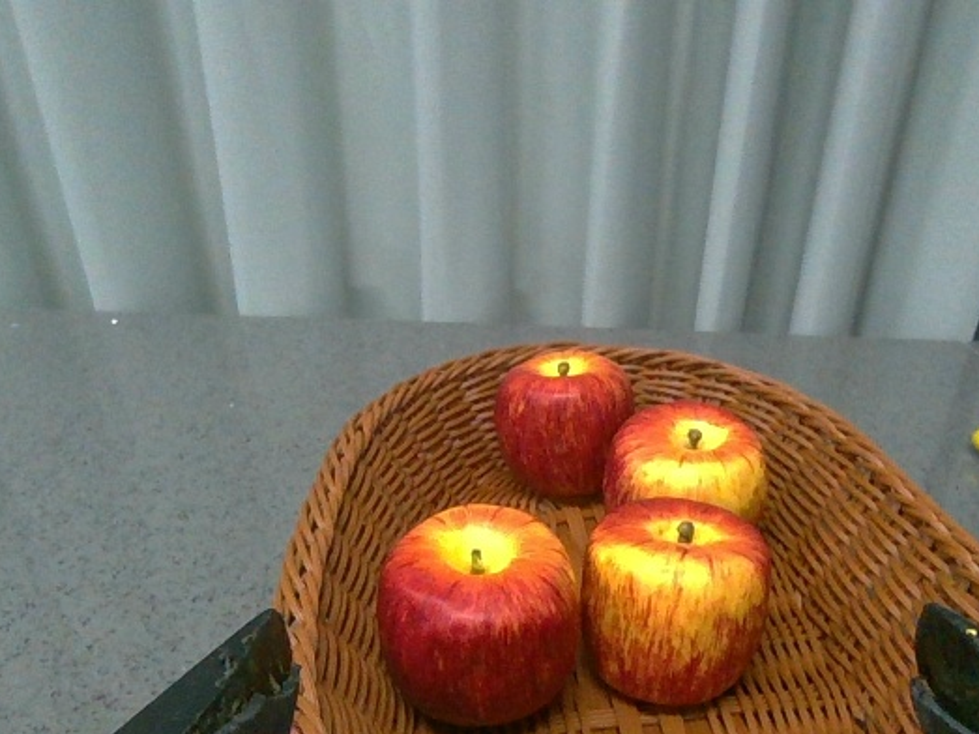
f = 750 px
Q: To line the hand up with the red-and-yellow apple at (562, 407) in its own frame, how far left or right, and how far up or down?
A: Right 1.0 centimetres, down 8.1 centimetres.
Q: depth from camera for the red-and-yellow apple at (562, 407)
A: Approx. 34.3 centimetres.
